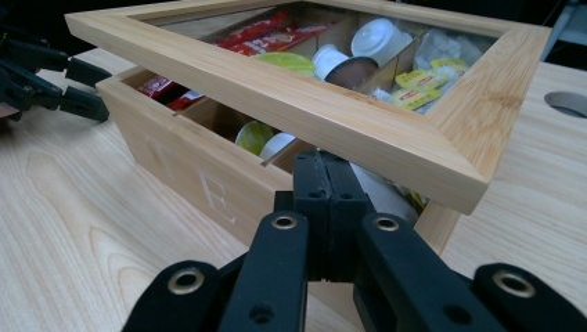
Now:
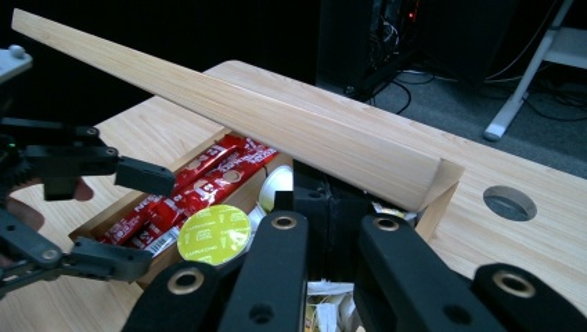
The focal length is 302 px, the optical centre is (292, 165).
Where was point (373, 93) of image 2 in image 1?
hidden
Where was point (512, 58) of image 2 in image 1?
hidden
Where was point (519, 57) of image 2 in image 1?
hidden
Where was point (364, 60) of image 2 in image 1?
hidden
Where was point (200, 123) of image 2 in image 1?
hidden
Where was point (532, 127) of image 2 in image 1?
hidden
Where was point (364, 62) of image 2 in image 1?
hidden
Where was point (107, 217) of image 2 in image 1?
[140, 69]
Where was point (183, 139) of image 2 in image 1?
hidden
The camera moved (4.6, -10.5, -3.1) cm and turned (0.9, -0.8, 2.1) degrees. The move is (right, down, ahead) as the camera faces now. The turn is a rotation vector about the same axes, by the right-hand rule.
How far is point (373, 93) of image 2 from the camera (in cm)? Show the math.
Same point in image 1: hidden, so can't triangulate
Estimated depth ~ 166.9 cm
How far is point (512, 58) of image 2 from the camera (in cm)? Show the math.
Same point in image 1: hidden, so can't triangulate
Estimated depth ~ 157.4 cm
